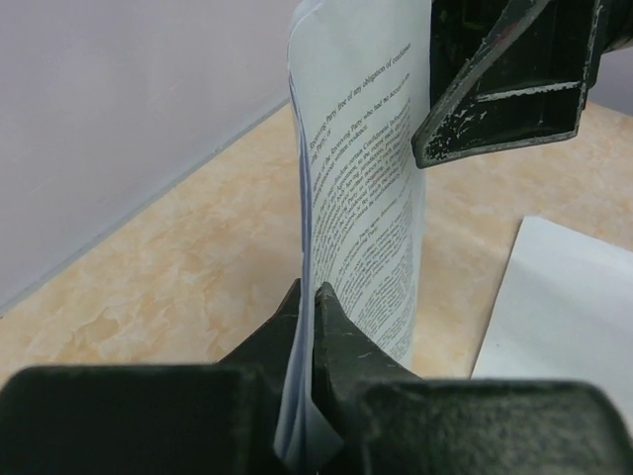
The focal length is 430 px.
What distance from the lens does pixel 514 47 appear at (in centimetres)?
17.9

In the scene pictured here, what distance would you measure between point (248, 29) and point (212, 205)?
20.7 cm

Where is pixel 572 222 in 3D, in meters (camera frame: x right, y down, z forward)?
(0.279, -0.017, 0.467)

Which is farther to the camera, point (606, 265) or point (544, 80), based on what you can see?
point (606, 265)

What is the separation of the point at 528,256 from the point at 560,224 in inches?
2.67

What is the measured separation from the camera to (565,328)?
1.263 feet

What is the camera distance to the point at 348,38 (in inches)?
5.75

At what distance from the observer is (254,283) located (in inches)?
15.97

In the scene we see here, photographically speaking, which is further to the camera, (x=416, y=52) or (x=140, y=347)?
(x=140, y=347)

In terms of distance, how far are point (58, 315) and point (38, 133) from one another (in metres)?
0.16

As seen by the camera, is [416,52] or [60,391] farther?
[416,52]

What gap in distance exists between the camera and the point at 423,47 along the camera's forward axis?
0.594 feet

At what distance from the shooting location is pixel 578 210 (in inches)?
18.79

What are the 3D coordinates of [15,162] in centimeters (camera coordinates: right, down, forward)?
(-24.6, -6.1, 34.3)

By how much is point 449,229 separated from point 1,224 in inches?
16.57

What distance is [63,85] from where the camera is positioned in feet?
1.14

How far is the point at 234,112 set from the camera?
1.752ft

